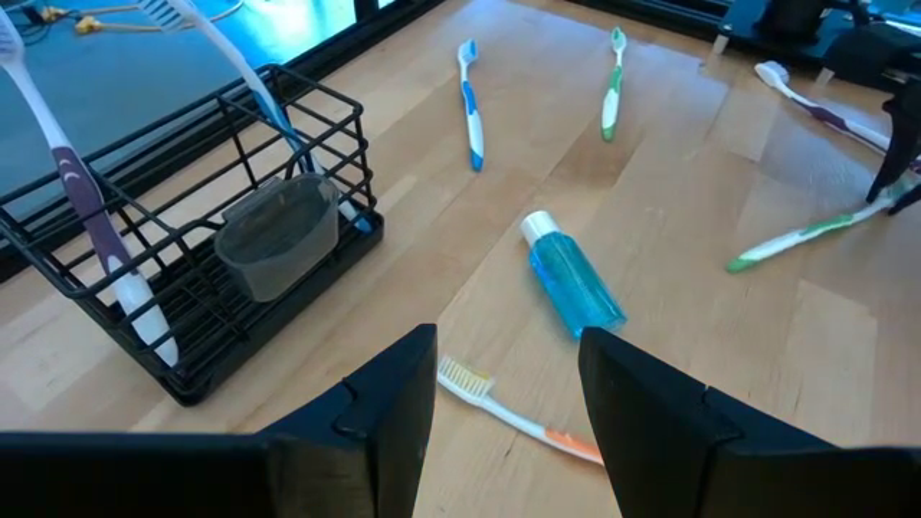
**Question:** In order to align with the grey cup, should the arm translate left or right? Answer in JSON.
**Answer:** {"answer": "left"}

**Question:** Estimate how far the orange toothbrush sits to the left or right of the gripper tips. I need it in cm. Answer in JSON. Positive means right.
**Answer:** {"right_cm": 1.4}

**Question:** If the end effector travels 30 cm straight along where it's pointed, does it stop short of the orange toothbrush? Answer in JSON.
**Answer:** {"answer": false}

**Question:** how far ahead along the gripper direction is the grey cup
I need it in cm. Answer in JSON.
**Answer:** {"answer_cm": 10.6}

**Question:** Q: Based on the wrist camera image, which vertical direction must the end effector shift to point directly at the orange toothbrush? Answer in JSON.
**Answer:** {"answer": "down"}

